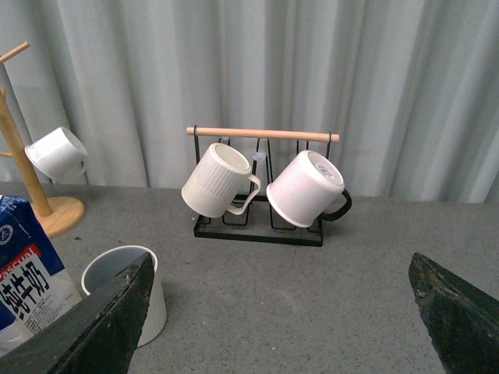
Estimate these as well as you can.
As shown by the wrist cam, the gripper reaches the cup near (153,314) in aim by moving down.
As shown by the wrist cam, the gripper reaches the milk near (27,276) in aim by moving down.
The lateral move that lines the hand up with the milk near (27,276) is 0.211 m to the left.
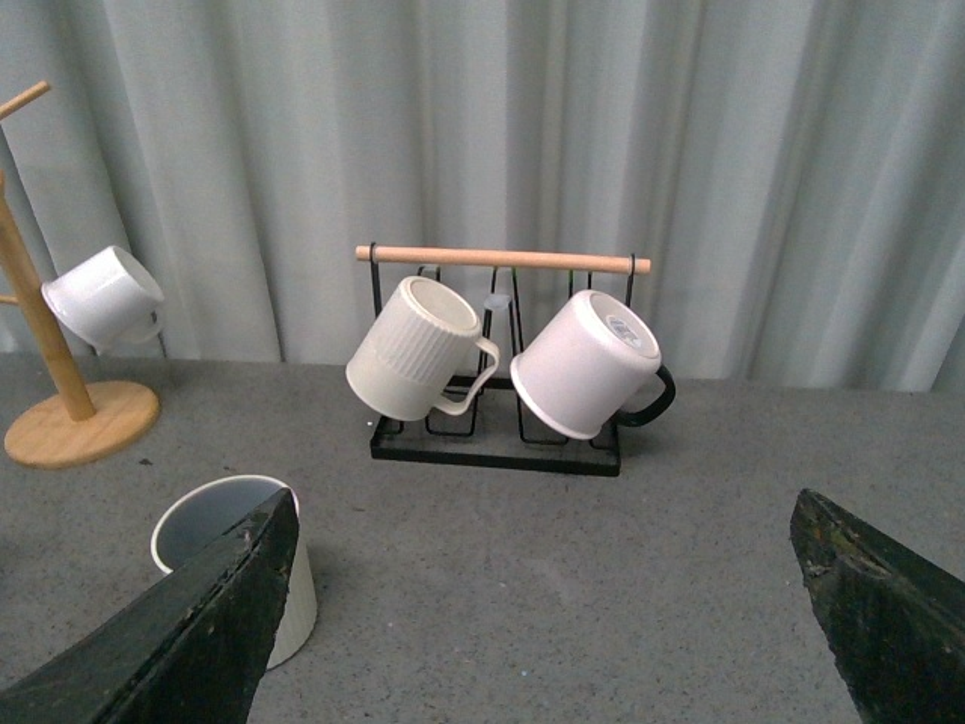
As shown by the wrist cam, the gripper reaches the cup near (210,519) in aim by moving down.
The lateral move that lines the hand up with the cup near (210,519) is 0.182 m to the left.
